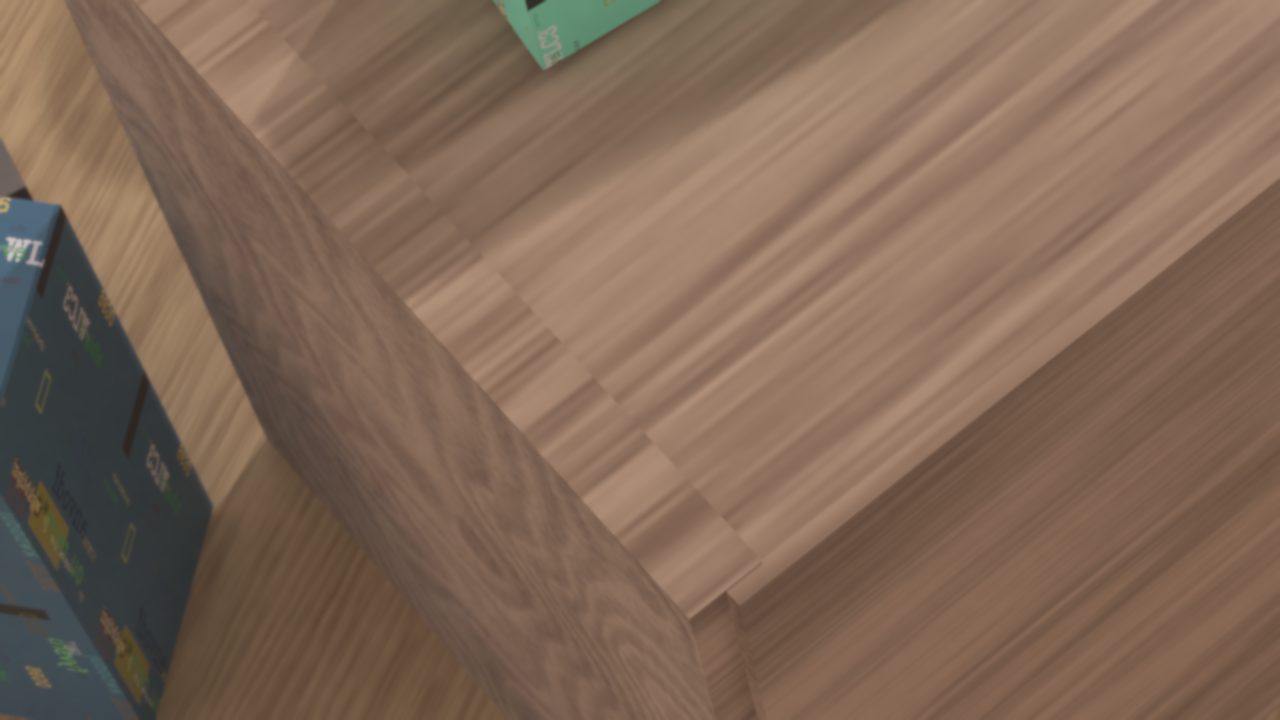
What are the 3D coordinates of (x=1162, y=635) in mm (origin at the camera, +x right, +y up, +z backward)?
(107, -56, -843)

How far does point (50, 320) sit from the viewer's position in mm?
857

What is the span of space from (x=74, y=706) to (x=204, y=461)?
2.92 inches

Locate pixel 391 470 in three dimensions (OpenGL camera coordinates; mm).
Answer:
(-52, -23, -856)

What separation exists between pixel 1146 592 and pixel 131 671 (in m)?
0.254

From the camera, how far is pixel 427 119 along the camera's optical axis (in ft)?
2.388

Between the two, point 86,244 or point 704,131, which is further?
point 86,244

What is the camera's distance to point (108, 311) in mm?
894

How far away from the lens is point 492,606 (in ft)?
2.824

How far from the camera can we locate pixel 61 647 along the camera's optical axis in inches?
36.23

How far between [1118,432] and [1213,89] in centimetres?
6.7

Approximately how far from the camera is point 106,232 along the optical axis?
3.376 feet

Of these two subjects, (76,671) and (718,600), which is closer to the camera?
(718,600)

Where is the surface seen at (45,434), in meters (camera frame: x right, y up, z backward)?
(-0.125, -0.016, -0.864)

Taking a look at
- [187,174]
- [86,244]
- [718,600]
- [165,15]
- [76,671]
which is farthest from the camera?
[86,244]

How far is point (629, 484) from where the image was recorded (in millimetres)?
691

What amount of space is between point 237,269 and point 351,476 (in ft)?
0.252

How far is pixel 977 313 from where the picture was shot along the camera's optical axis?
69.9 cm

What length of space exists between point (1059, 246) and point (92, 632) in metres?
0.296

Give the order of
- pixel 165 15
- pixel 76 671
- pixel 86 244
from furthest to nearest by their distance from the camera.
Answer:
pixel 86 244 > pixel 76 671 > pixel 165 15

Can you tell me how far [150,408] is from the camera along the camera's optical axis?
3.058 feet

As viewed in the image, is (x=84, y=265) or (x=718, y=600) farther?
(x=84, y=265)

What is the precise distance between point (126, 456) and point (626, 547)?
25.9cm
